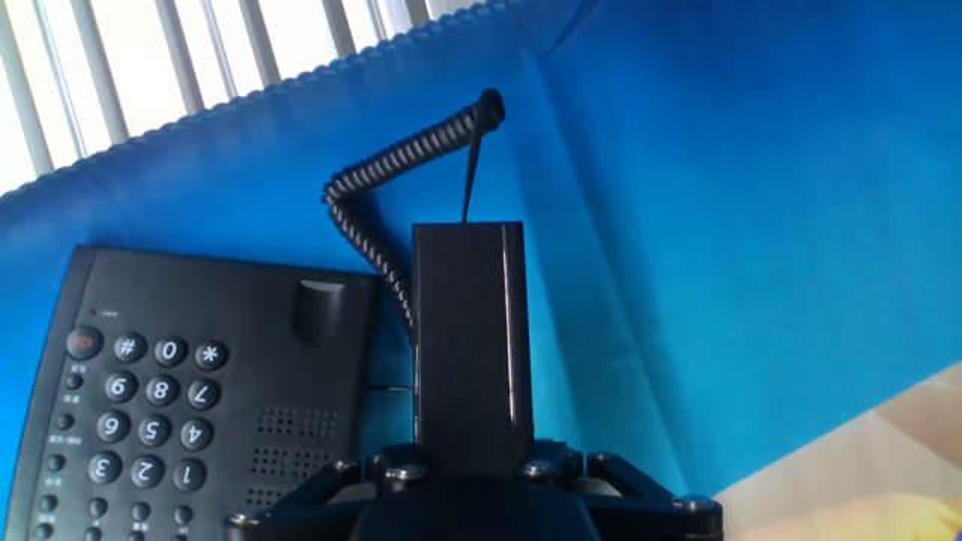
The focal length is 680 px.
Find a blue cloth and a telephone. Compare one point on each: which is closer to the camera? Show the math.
Blue cloth: pixel (723, 166), depth ~ 34.3 cm
Telephone: pixel (202, 374), depth ~ 30.6 cm
Depths: 30.6 < 34.3
Answer: telephone
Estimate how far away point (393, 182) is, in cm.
33.7
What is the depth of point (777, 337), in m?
0.346
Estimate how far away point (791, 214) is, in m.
0.345
